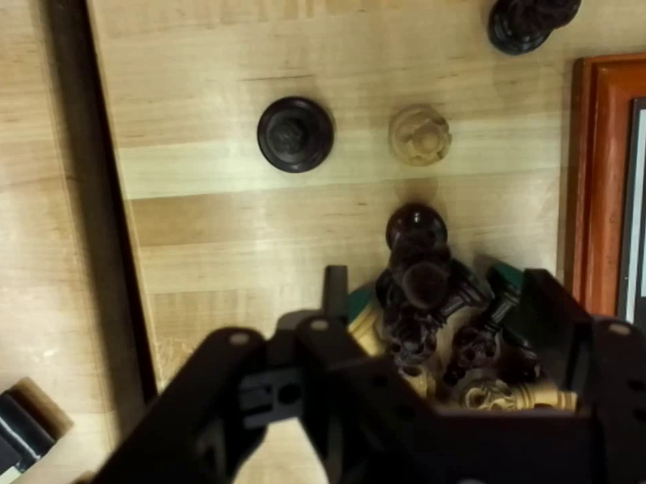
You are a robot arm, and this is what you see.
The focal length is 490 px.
larger camera distance the surface at (410, 63) or the surface at (192, 346)	the surface at (192, 346)
depth reading for the surface at (11, 316)	28 centimeters
nearest to cam (the surface at (24, 398)|the surface at (307, 187))	the surface at (307, 187)
the surface at (608, 252) z distance from camera	22 centimeters
